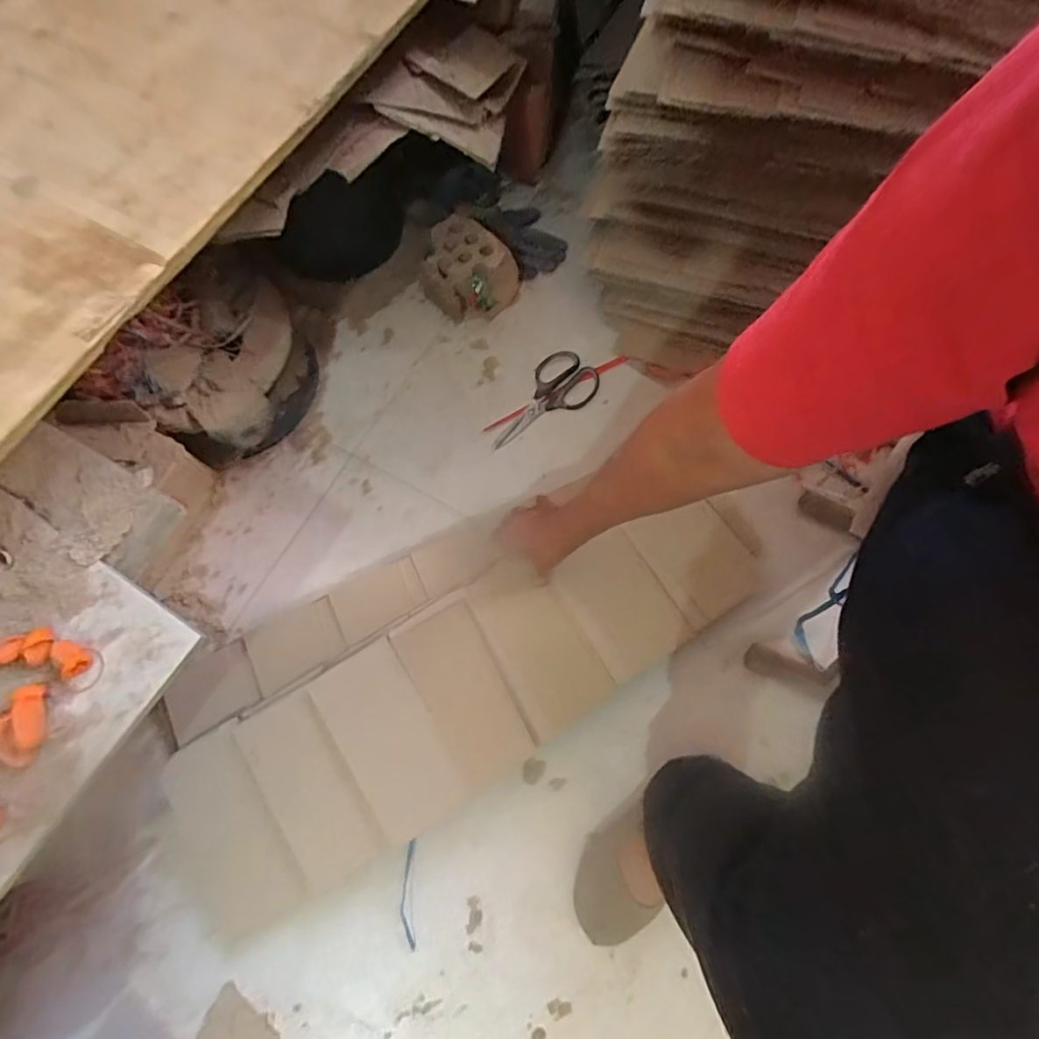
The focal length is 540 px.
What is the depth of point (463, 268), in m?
0.76
